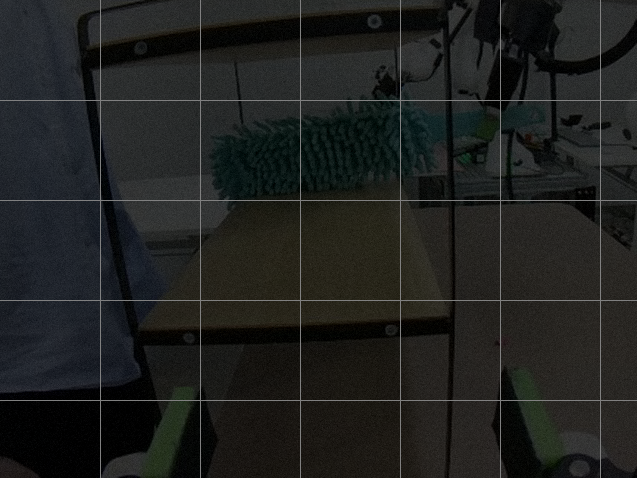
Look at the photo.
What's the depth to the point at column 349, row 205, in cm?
57.4 centimeters
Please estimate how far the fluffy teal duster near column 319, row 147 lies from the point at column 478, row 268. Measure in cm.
32.6 centimeters
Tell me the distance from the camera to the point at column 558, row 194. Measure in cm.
207.8 centimeters
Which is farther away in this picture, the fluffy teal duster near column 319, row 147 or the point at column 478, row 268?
the point at column 478, row 268
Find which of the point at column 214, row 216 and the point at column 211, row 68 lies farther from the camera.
the point at column 211, row 68
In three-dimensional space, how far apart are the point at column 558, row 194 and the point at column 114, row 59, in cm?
212.3 centimeters
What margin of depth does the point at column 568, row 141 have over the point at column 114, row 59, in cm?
196.5 centimeters
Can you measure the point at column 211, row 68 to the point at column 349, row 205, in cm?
316.1 centimeters
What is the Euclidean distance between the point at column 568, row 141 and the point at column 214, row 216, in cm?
178.8 centimeters
